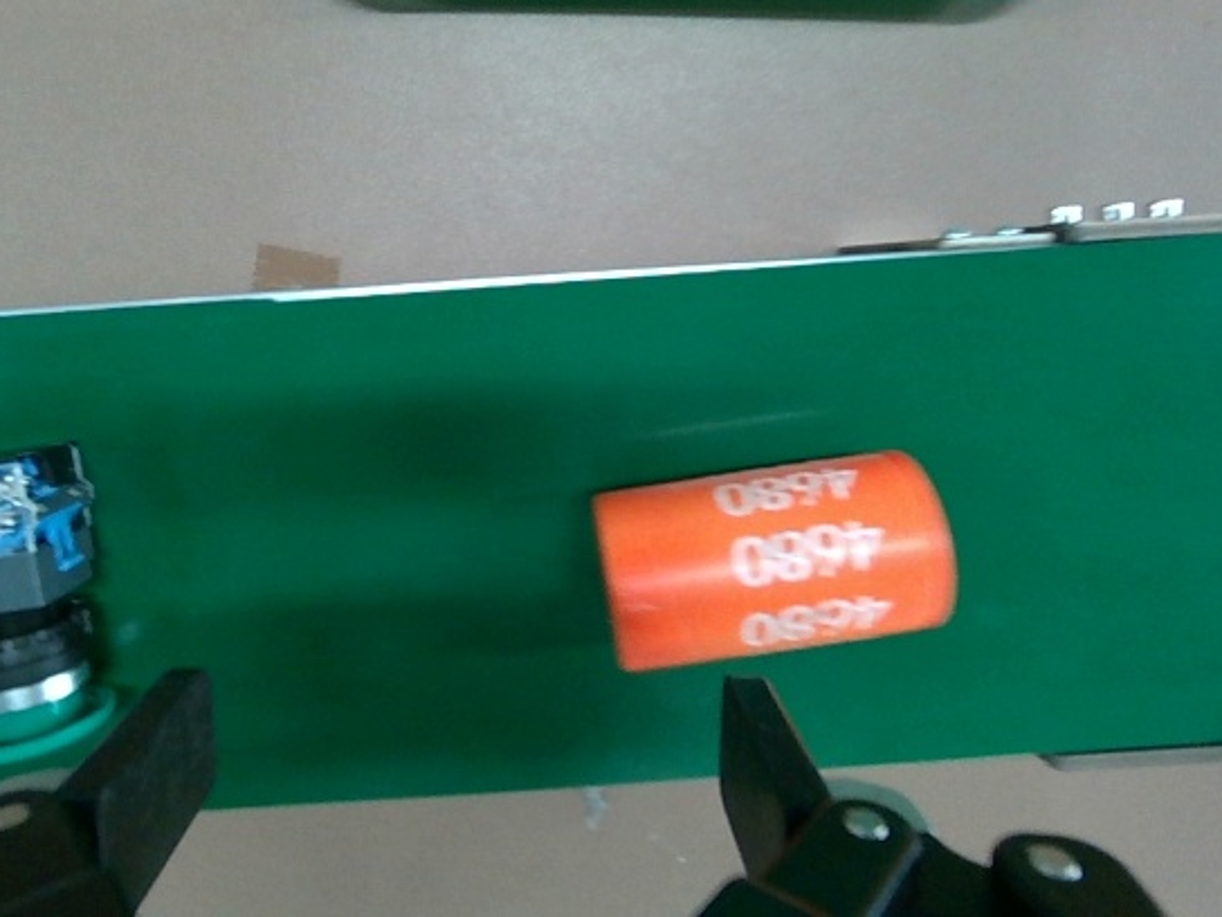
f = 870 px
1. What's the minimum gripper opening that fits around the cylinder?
1.8 inches or so.
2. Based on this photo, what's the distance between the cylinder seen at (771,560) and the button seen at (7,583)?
Looks like 7.5 inches.
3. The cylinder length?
Somewhere around 3.4 inches.
